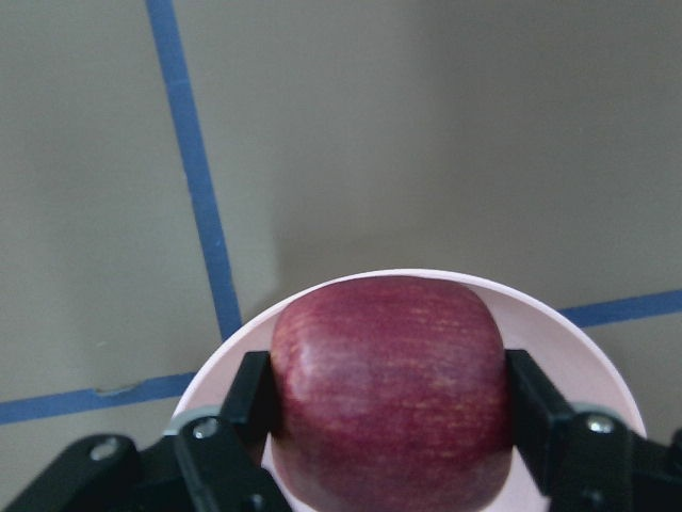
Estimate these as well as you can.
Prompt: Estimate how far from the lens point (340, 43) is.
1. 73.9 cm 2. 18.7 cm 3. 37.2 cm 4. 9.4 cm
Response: 2

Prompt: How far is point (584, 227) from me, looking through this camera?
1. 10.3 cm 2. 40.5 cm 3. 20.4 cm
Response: 3

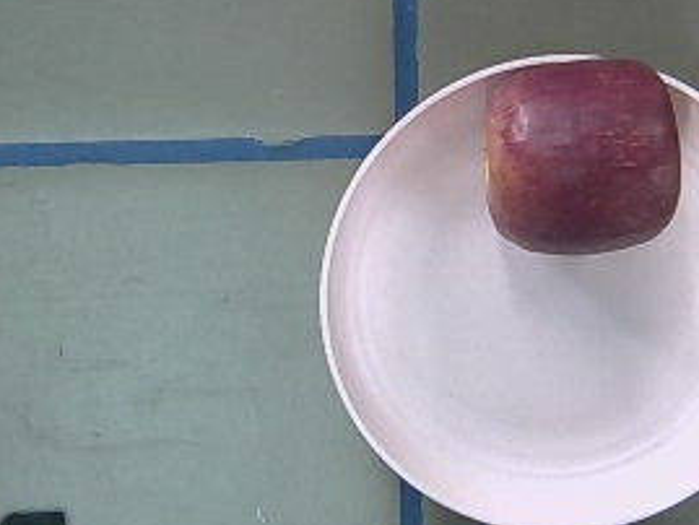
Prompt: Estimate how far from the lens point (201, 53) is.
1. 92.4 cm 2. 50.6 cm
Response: 2

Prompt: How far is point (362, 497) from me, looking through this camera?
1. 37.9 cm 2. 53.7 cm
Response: 2

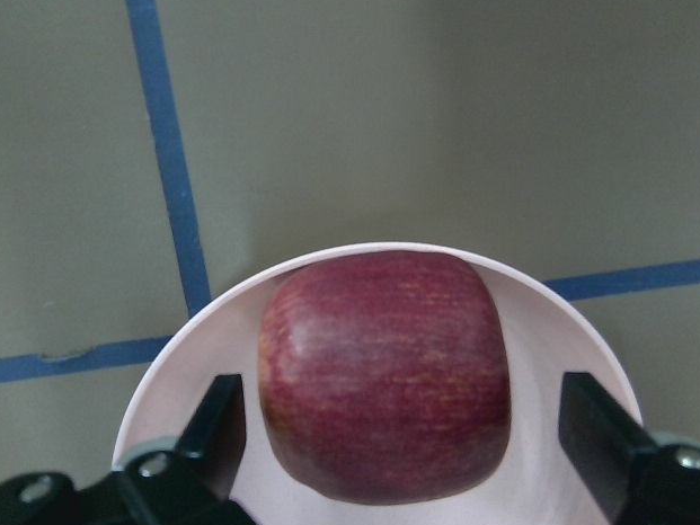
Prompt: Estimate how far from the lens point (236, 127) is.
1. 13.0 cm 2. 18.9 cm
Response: 2

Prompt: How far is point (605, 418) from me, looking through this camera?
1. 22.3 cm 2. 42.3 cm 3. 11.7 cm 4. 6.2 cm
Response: 3

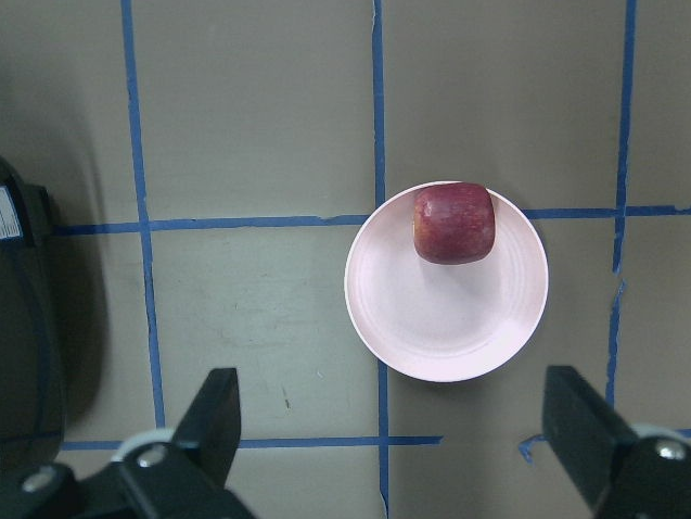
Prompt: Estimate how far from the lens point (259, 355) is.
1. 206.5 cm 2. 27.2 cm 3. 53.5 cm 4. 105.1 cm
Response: 3

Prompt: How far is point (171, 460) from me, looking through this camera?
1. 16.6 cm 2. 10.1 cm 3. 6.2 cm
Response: 2

